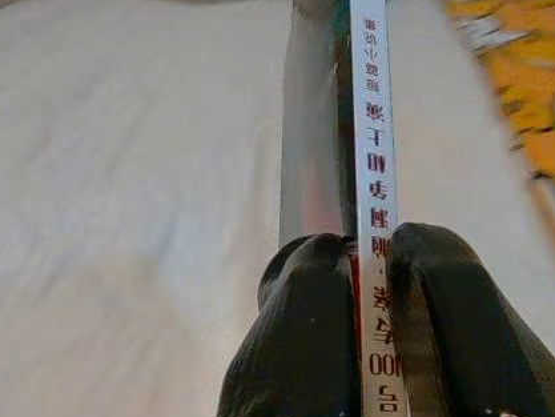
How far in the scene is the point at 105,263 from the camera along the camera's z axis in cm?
37.6

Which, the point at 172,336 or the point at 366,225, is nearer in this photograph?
the point at 366,225

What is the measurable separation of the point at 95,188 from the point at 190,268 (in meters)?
0.144

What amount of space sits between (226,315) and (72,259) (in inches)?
4.84

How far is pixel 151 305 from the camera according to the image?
33.9cm

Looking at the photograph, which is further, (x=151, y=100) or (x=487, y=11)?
(x=487, y=11)

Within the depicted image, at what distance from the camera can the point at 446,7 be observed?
37.04 inches

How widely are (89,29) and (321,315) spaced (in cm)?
89.7

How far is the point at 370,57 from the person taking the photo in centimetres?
10.3

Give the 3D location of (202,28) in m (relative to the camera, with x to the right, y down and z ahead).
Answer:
(-0.114, -0.279, 0.856)

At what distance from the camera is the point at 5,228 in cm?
41.5

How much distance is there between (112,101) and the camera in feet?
2.027

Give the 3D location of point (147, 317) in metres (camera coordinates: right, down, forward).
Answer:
(-0.076, 0.064, 0.330)

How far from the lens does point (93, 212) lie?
432mm

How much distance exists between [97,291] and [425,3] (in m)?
0.842

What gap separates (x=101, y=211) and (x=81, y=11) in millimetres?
650

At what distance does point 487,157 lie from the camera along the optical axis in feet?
1.562

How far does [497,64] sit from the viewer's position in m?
0.673

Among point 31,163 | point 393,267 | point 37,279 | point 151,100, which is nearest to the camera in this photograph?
point 393,267

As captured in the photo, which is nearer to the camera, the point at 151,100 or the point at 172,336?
the point at 172,336

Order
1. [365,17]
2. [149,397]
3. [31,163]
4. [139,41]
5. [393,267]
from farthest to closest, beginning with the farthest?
[139,41] → [31,163] → [149,397] → [365,17] → [393,267]

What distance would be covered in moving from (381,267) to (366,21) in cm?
4.9

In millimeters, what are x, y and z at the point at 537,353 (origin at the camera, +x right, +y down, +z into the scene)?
(32, 18, 65)
